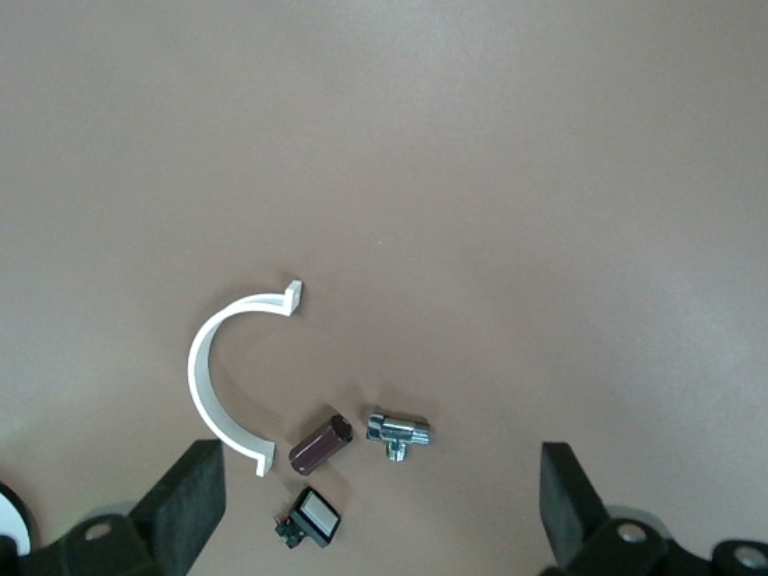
- Sideways adjustment for the white curved clip at (200, 373)? Round it.
- 8 inches left
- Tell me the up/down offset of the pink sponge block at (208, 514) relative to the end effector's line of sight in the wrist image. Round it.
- not in this picture
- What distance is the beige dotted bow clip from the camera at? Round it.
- not in this picture
- Is there a little black switch in this image?
- yes
- Camera-to-small metal fitting range? Round it.
- 20 inches
- Point to a brown block, then give the depth in inches.
- (321, 442), 20 inches
